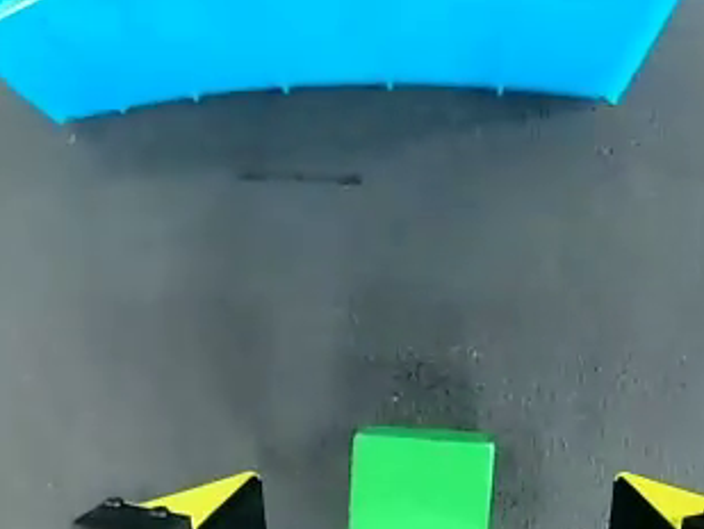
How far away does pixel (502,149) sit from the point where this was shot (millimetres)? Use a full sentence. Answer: Pixel (502,149) sits 130 mm from the camera.
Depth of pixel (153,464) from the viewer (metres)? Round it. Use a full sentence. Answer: The estimated depth of pixel (153,464) from the camera is 0.13 m.
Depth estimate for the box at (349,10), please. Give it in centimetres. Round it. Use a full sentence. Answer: The z-distance from the camera to the box at (349,10) is 11 cm.
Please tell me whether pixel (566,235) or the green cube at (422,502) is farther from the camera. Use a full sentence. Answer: Comparing how far pixel (566,235) and the green cube at (422,502) are from the camera, the farther is pixel (566,235).
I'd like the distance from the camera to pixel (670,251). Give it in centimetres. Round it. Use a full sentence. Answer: The z-distance from the camera to pixel (670,251) is 11 cm.
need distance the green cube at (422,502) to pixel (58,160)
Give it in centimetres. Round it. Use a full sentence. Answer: The straight-line distance between the green cube at (422,502) and pixel (58,160) is 18 cm.
